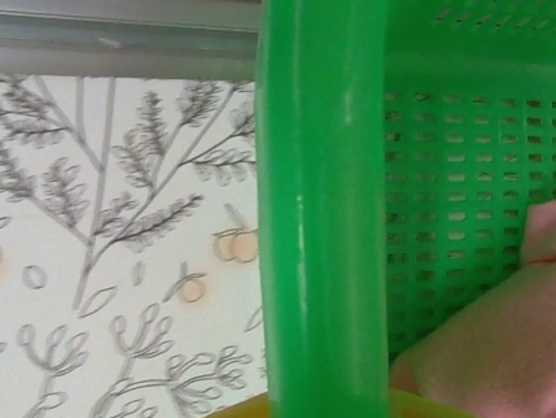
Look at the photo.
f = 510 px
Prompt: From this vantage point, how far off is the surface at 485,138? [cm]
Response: 17.1 centimeters

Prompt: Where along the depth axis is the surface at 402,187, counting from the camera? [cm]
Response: 16.3 centimeters

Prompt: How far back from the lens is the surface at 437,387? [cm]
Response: 13.4 centimeters

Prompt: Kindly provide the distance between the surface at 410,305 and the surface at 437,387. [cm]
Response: 3.2 centimeters

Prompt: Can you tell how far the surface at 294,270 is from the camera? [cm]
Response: 6.1 centimeters

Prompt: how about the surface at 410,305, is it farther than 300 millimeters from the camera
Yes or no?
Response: no

